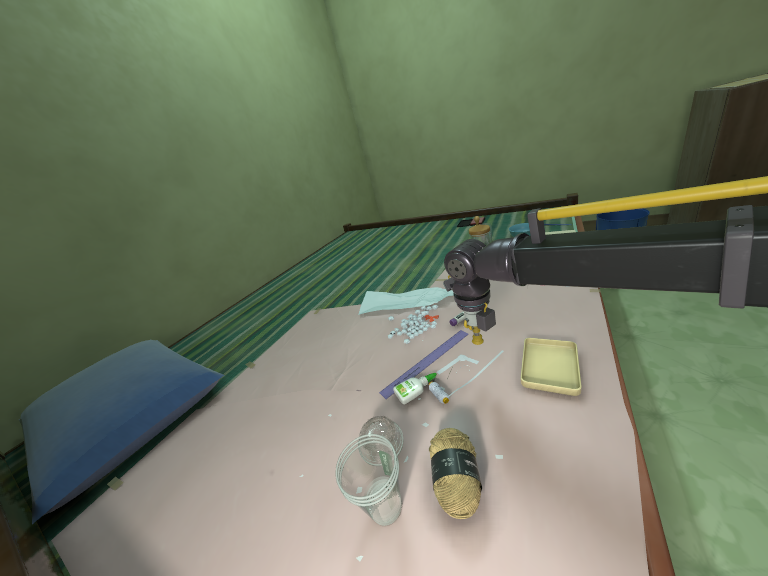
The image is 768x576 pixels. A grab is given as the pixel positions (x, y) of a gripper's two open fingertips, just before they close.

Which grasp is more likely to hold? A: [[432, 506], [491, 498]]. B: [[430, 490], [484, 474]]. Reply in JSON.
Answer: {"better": "B", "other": "slips"}

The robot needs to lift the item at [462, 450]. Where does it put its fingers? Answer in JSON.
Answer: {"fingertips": [[427, 471], [482, 467]]}

